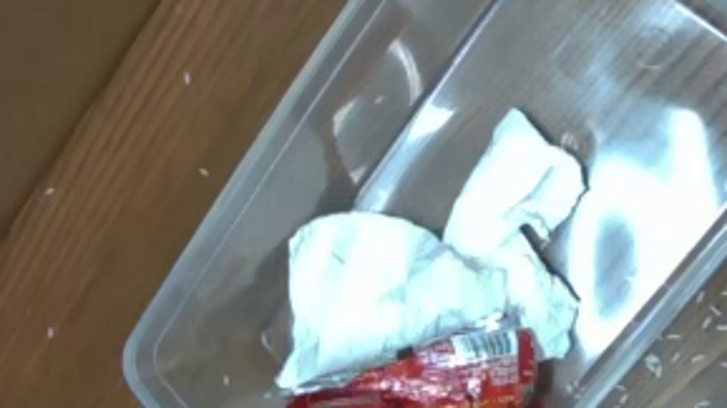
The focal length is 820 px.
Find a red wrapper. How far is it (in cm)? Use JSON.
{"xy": [451, 391], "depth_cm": 41.4}
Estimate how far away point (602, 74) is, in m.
0.411
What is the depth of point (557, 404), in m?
0.425
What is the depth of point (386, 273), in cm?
43.4
